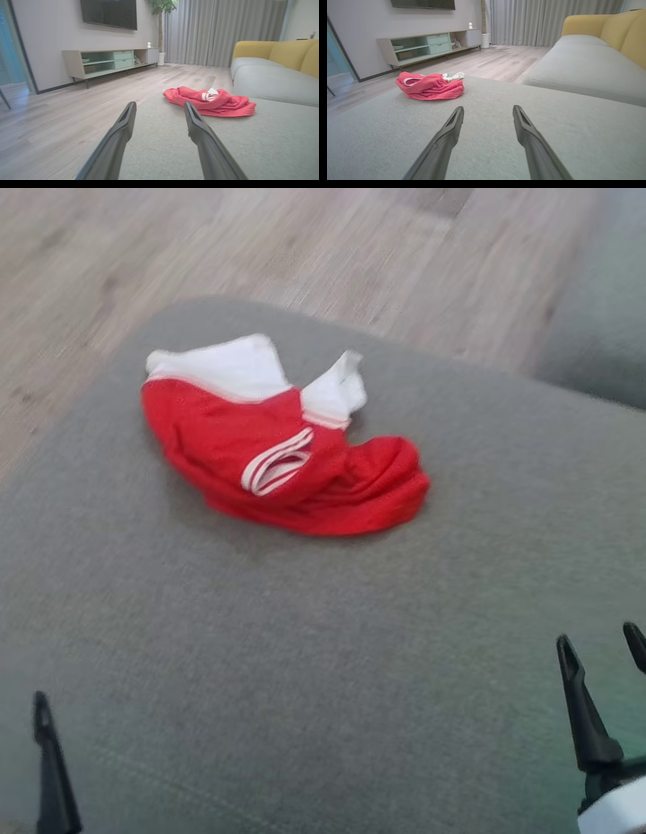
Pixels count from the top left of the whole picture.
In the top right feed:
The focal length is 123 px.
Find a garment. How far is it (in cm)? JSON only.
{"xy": [430, 86], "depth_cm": 35.6}
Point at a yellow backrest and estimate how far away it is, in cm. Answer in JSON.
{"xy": [613, 24], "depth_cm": 139.2}
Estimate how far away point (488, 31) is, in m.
3.670
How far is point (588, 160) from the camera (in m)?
0.175
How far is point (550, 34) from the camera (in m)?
3.045
